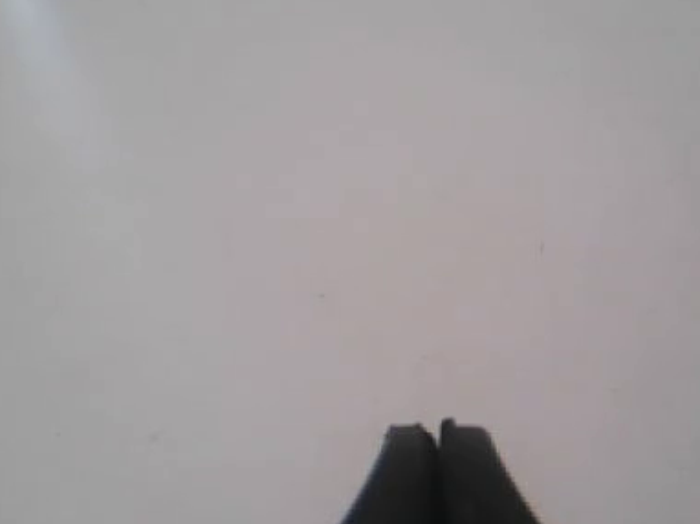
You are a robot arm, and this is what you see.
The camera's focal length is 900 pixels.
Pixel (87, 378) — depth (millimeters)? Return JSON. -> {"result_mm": 310}
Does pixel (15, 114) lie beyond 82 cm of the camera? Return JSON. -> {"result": false}
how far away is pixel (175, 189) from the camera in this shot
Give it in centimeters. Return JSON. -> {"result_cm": 39}
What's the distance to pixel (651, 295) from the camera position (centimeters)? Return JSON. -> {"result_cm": 31}
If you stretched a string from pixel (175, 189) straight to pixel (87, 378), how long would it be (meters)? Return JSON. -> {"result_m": 0.10}
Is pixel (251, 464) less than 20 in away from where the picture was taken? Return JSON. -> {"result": true}
